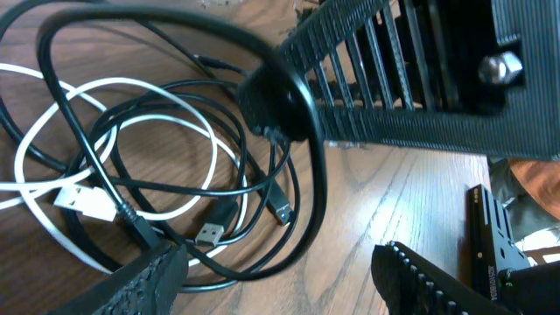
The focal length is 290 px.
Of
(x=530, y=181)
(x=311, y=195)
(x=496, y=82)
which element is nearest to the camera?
(x=496, y=82)

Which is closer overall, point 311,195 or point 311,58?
point 311,58

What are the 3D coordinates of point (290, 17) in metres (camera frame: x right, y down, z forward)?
(0.013, -0.217, 0.437)

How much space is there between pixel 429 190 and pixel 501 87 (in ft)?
1.15

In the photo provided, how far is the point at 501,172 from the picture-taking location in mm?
1326

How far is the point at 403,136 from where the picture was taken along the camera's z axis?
7.3 centimetres

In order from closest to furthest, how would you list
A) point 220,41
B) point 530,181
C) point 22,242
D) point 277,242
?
point 22,242
point 277,242
point 220,41
point 530,181

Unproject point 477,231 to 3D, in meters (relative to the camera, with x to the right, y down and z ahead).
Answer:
(0.253, 0.096, 0.366)

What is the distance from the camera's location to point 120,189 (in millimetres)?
161

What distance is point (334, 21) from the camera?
0.227ft

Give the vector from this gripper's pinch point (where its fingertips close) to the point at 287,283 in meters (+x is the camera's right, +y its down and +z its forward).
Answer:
(0.004, 0.049, 0.092)

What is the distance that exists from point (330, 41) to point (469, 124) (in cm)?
3.9

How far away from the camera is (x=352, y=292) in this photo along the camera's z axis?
0.21 m

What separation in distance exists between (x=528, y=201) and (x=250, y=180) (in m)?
1.53

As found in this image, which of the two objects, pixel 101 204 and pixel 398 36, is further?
pixel 101 204

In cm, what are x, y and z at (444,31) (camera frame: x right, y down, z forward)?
(3.9, -3.1, 6.8)

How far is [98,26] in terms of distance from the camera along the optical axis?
0.713ft

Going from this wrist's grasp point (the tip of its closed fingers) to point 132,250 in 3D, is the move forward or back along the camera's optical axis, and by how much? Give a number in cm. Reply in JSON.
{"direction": "forward", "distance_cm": 5.3}

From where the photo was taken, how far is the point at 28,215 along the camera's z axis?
132 millimetres

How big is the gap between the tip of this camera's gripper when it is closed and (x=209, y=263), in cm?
7.2

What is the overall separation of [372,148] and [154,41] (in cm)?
26.1

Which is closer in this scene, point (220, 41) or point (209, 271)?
point (209, 271)

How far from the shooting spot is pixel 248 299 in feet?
0.55

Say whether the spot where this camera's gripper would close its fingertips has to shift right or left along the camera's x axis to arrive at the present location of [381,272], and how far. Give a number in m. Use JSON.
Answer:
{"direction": "right", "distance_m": 0.037}

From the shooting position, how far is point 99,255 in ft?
0.44

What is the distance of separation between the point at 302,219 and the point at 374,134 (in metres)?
0.16
